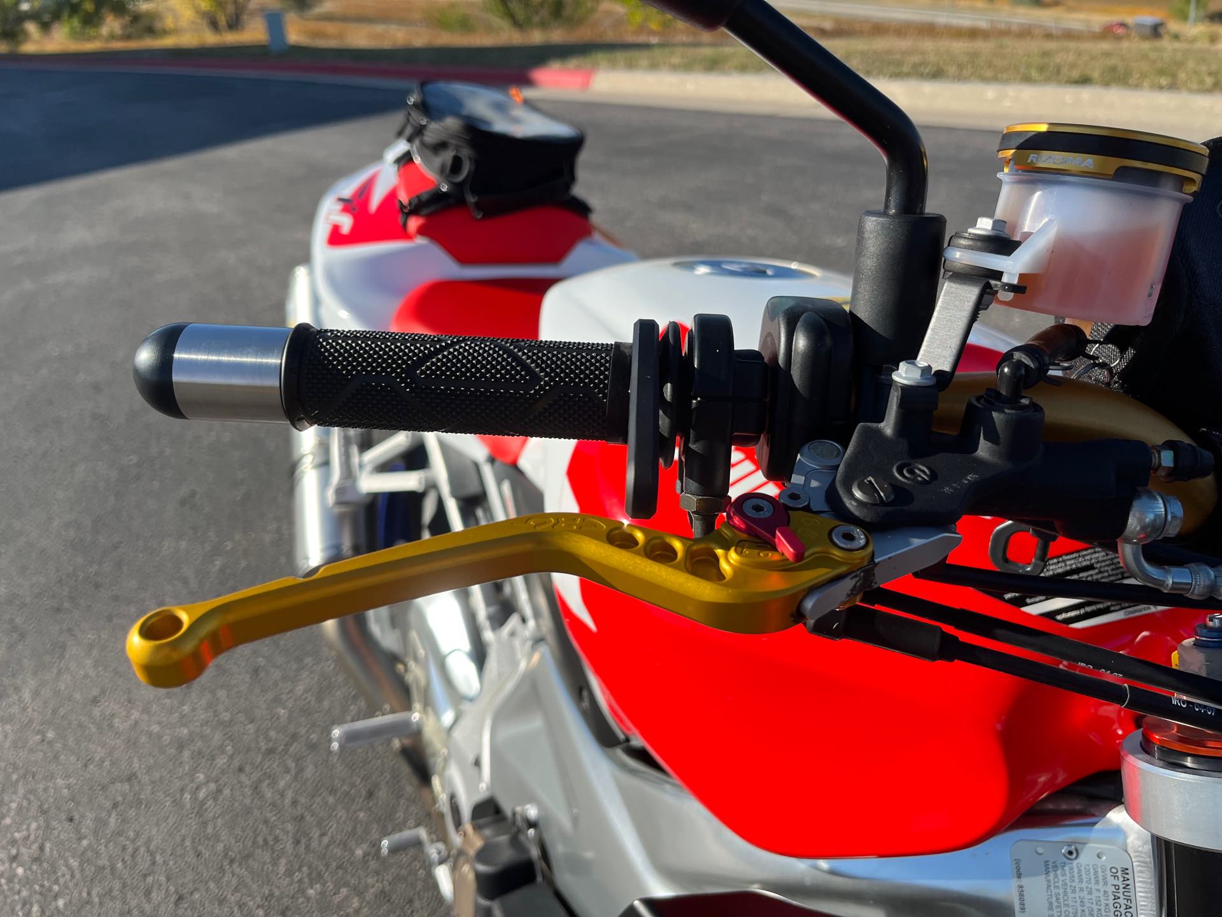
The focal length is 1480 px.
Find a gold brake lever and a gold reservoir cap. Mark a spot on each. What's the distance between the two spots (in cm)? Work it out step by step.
Gold brake lever: at (512, 549), depth ≈ 38.7 cm
Gold reservoir cap: at (1100, 152), depth ≈ 39.0 cm
Gap in the image plane ≈ 18.6 cm
Depth gap = 39.0 - 38.7 = 0.3 cm
Straight-line distance = √(gap in the image plane² + depth gap²) = √(18.6² + 0.3²) = 18.6 cm
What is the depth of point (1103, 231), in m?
0.399
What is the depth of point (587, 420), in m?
0.421
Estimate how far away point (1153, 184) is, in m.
0.395
